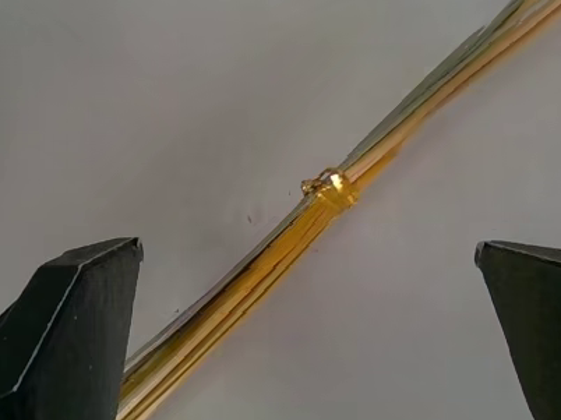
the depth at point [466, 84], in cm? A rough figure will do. 13
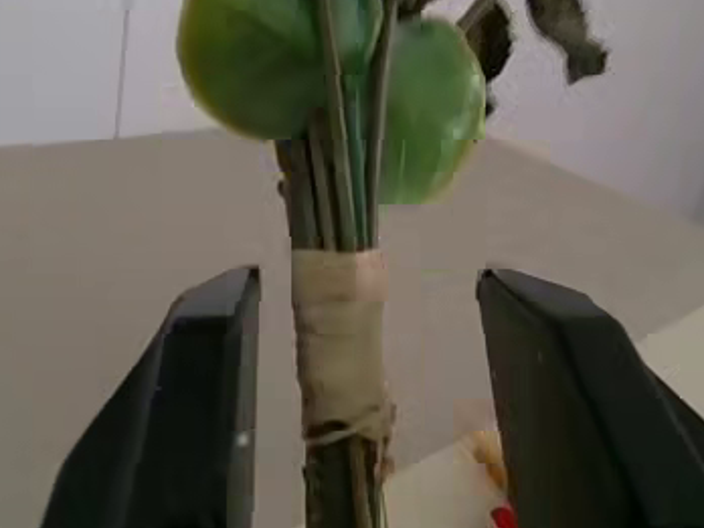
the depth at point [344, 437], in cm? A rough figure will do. 10
